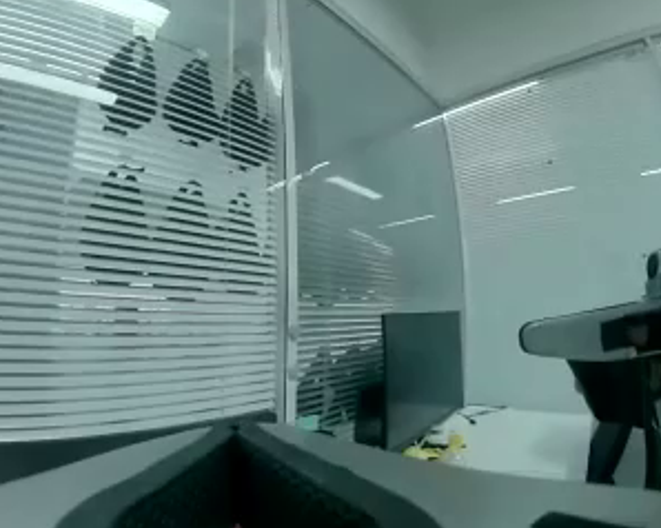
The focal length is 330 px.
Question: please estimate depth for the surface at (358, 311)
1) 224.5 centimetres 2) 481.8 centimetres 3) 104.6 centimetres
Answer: 3

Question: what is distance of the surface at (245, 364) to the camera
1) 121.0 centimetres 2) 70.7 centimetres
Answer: 2

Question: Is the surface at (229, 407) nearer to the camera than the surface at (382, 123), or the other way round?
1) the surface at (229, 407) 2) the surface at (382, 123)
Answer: 1

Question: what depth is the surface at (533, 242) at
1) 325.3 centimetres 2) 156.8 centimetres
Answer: 2

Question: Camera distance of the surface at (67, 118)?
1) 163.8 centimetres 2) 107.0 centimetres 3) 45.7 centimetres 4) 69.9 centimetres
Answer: 3

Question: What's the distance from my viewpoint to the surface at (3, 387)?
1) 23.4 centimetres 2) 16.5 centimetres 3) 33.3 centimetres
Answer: 3

